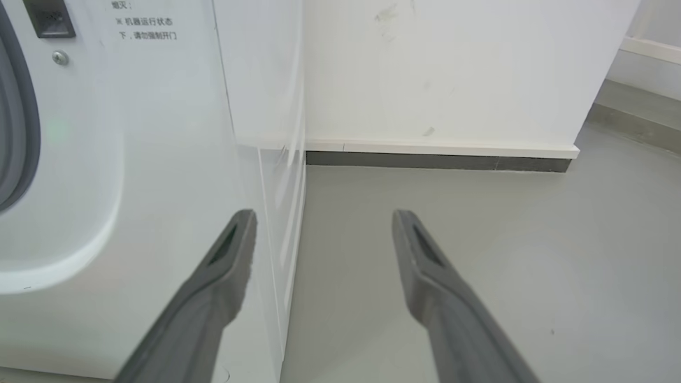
**Which sits further from the lens, point x=366, y=64 or point x=603, y=94? Reply in plain English.**
Given point x=603, y=94 and point x=366, y=64, the farther one from the lens is point x=603, y=94.

**Point x=594, y=62 further away than point x=97, y=342? Return a boolean.**
true

**what depth is point x=324, y=44 at
[cm] Reply in plain English.**
Measured from the camera, point x=324, y=44 is 76.1 cm away.

